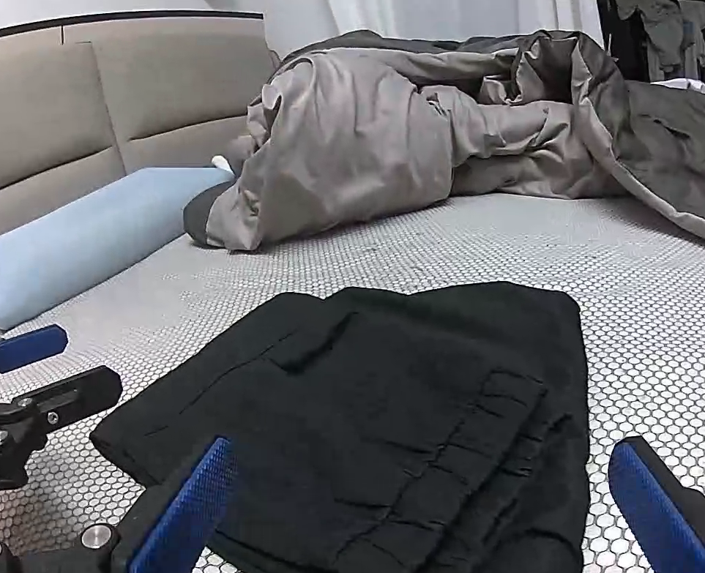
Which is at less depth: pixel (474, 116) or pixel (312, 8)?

Pixel (474, 116).

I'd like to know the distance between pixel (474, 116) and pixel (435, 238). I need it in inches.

12.0 inches.

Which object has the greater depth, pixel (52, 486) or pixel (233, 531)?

Pixel (52, 486).

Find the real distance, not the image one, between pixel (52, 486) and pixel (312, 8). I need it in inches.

90.0 inches.

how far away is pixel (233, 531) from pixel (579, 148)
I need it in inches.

32.0 inches.

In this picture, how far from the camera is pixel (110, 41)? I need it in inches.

49.0 inches.

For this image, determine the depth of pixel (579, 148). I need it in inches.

28.8 inches.

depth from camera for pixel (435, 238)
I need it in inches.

25.4 inches.

